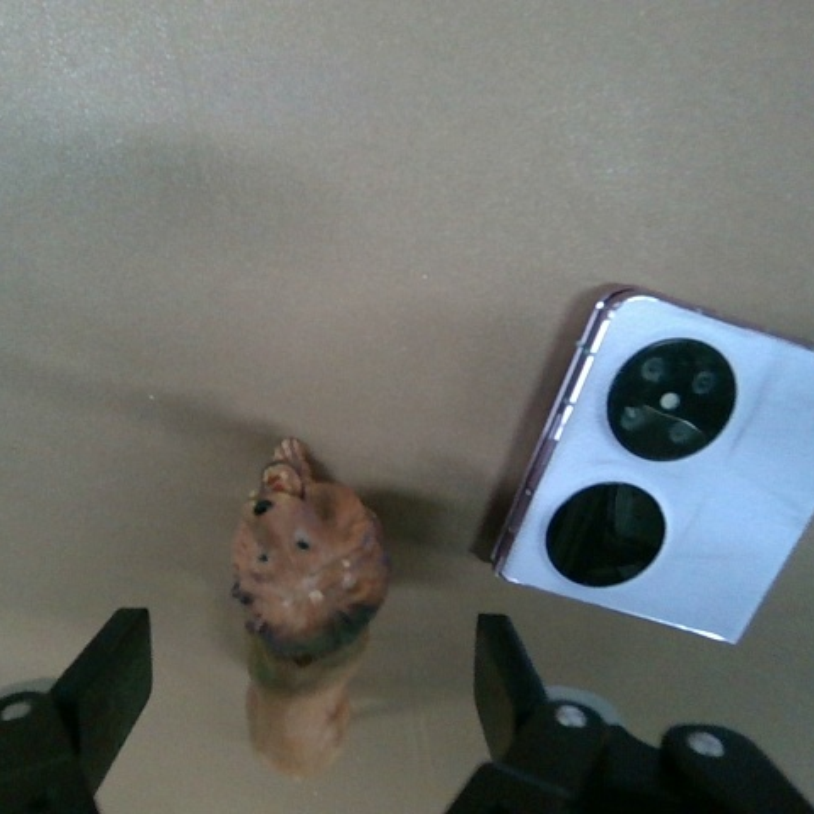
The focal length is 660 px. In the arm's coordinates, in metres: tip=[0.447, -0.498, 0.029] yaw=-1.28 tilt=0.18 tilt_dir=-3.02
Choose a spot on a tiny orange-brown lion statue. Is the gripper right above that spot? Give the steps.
Tiny orange-brown lion statue: at (309, 560)
Spot straight below the gripper: (313, 662)
Error right in the picture ≈ 0.005 m
Error up in the picture ≈ 0.047 m
Picture right, in the arm's axes = (cos(yaw), sin(yaw)) = (cos(-1.28), sin(-1.28)) = (0.287, -0.958)
Picture up, in the arm's axes = (-sin(yaw), cos(yaw)) = (0.958, 0.287)
Move = error right × picture right + error up × picture up = 0.005 × (0.287, -0.958) + 0.047 × (0.958, 0.287) = (0.046, 0.009) m
Goal = tip + move = (0.447, -0.498) + (0.046, 0.009) = (0.493, -0.489) m
Distance to move = √(0.046² + 0.009²) = 0.047 m
Lined up (within 0.02 m)? 0.047 ≥ 0.02, so no
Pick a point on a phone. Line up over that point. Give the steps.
Phone: at (697, 440)
Spot straight below the gripper: (313, 662)
Error right in the picture ≈ 0.098 m
Error up in the picture ≈ 0.051 m
Picture right, in the arm's axes = (cos(yaw), sin(yaw)) = (cos(-1.28), sin(-1.28)) = (0.287, -0.958)
Picture up, in the arm's axes = (-sin(yaw), cos(yaw)) = (0.958, 0.287)
Move = error right × picture right + error up × picture up = 0.098 × (0.287, -0.958) + 0.051 × (0.958, 0.287) = (0.077, -0.079) m
Goal = tip + move = (0.447, -0.498) + (0.077, -0.079) = (0.524, -0.577) m
Distance to move = √(0.077² + (-0.079)²) = 0.110 m
Lined up before the move (within 0.02 m)? 0.110 ≥ 0.02, so no
